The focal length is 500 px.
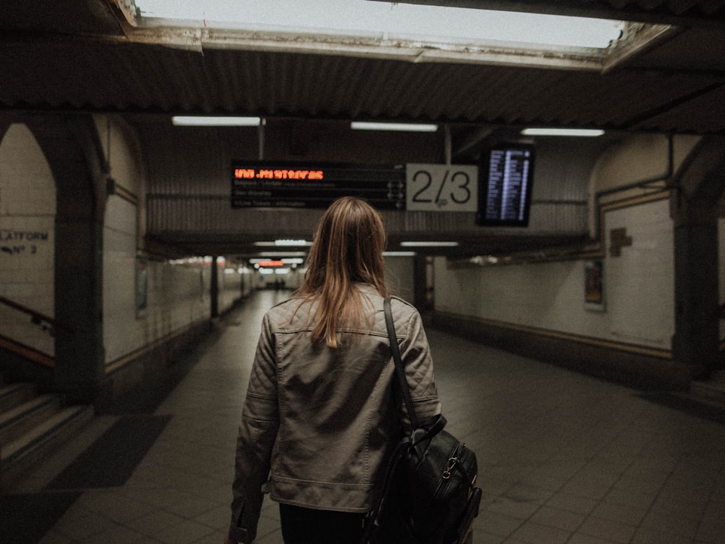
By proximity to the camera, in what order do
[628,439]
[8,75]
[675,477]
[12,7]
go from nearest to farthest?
[12,7]
[8,75]
[675,477]
[628,439]

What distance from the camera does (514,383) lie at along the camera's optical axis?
347 inches

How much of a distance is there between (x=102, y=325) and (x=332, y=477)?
604 centimetres

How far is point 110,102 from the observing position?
129 inches

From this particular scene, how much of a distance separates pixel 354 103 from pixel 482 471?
3.51m

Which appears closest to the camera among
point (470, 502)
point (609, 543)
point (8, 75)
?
point (470, 502)

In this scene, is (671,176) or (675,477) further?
(671,176)

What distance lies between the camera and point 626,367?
9.01 m

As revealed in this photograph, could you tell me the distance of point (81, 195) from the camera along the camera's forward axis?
6.18 m

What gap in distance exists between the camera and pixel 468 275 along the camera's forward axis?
16742mm

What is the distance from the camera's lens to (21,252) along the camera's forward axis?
20.8 ft

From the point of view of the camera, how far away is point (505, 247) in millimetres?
12846

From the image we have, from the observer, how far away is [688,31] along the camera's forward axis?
2.48 meters

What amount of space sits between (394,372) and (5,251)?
678 cm

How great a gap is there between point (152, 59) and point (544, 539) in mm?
3950

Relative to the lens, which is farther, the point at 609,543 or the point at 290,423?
the point at 609,543

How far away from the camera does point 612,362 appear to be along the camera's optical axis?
9394mm

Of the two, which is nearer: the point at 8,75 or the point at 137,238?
the point at 8,75

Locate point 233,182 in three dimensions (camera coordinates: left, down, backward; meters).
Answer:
(1.64, -1.13, -6.23)

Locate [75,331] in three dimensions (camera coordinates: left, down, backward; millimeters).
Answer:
(3639, 755, -6170)

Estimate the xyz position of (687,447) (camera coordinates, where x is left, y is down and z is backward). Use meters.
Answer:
(-3.46, 1.86, -5.41)

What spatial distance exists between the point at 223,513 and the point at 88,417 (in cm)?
325

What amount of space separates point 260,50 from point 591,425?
19.0 ft
